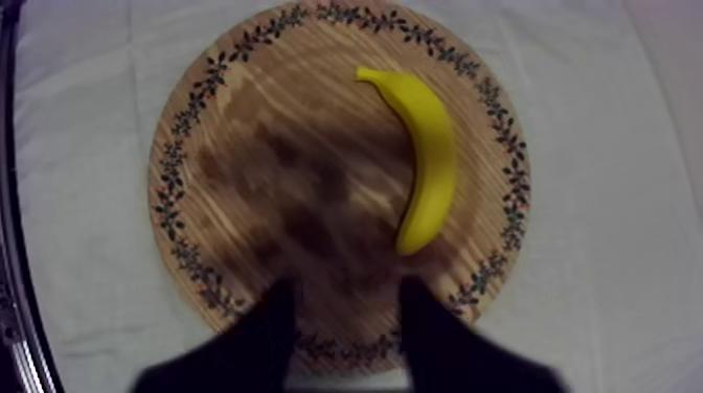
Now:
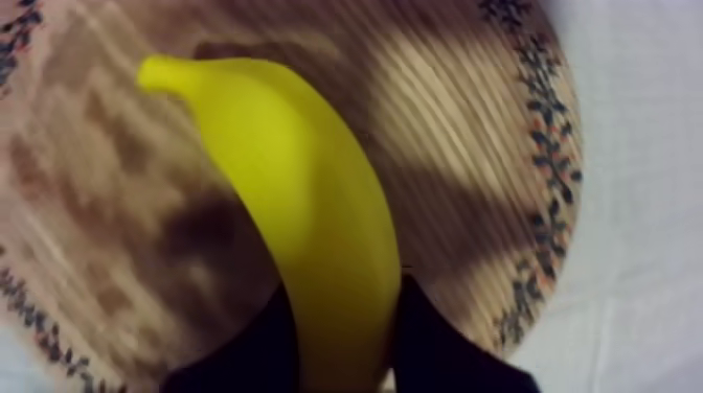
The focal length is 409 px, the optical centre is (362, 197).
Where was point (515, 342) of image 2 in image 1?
[517, 249]
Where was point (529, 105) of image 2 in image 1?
[489, 113]
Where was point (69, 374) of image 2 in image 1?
[225, 314]
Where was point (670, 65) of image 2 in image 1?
[568, 82]
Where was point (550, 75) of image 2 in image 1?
[497, 97]
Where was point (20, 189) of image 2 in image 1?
[205, 181]
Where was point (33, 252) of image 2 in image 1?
[211, 222]
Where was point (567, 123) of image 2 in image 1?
[511, 119]
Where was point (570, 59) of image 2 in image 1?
[507, 89]
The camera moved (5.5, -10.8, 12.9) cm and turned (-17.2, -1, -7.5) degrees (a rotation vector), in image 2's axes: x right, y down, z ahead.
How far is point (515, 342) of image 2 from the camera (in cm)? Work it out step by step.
In image 1: (517, 249)
Lens distortion: too large to triangulate
Estimated depth ≈ 18.0 cm
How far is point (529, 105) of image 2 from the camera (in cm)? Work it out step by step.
In image 1: (489, 113)
Lens distortion: too large to triangulate
Estimated depth ≈ 15.5 cm
